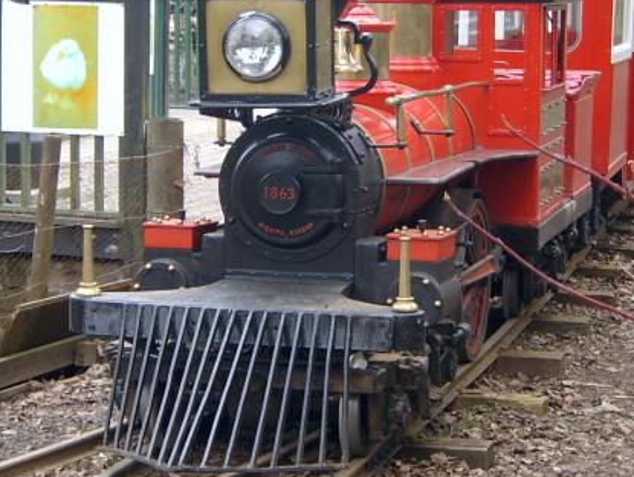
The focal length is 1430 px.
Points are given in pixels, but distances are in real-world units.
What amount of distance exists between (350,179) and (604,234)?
22.5 ft

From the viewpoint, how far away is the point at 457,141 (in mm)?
8494

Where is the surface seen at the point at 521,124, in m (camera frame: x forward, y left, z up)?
(8.82, -1.27, 0.70)

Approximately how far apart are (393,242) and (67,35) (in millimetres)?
3664

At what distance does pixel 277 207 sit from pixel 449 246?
86 cm

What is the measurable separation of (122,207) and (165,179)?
1.33ft

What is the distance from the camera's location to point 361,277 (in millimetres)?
6934

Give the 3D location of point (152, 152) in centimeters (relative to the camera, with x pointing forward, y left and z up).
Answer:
(999, 116, 61)

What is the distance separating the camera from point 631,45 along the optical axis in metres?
13.1

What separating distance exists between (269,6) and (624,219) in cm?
883

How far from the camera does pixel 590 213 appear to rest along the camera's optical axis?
12350 millimetres

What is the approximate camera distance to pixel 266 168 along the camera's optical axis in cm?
696

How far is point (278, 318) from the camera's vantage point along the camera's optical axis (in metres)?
6.40

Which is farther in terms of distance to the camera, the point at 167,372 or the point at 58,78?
the point at 58,78

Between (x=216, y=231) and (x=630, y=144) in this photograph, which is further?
(x=630, y=144)

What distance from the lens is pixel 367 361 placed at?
21.0ft

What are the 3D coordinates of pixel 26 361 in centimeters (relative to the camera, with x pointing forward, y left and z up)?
(861, 175, -74)

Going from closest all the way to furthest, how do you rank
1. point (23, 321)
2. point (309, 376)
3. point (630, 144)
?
point (309, 376), point (23, 321), point (630, 144)

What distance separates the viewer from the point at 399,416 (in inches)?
258

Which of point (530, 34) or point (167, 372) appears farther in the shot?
point (530, 34)

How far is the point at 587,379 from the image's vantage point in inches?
339

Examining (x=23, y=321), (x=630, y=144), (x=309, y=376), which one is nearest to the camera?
(x=309, y=376)

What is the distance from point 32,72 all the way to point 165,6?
119 inches
